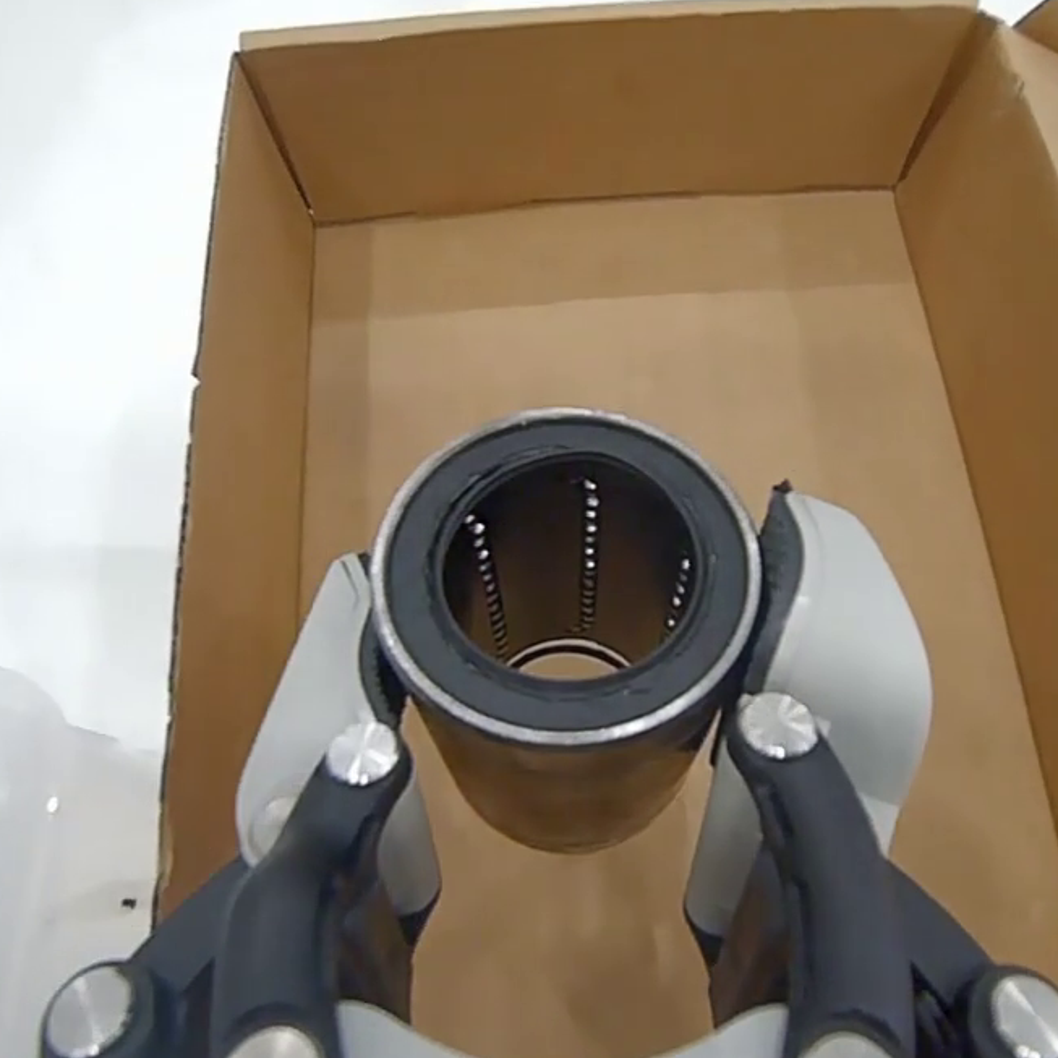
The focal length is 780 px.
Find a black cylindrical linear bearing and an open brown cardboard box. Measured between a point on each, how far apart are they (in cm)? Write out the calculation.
Black cylindrical linear bearing: pixel (566, 703), depth: about 9.6 cm
Open brown cardboard box: pixel (627, 109), depth: about 23.0 cm
Difference in the image plane: about 15.3 cm
Depth difference = 23.0 - 9.6 = 13.4 cm
Straight-line distance = sqrt(difference in the image plane^2 + depth difference^2) = sqrt(15.3^2 + 13.4^2) = 20.3 cm
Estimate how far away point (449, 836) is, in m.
0.199
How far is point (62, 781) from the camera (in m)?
0.116
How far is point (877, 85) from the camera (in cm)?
22.8
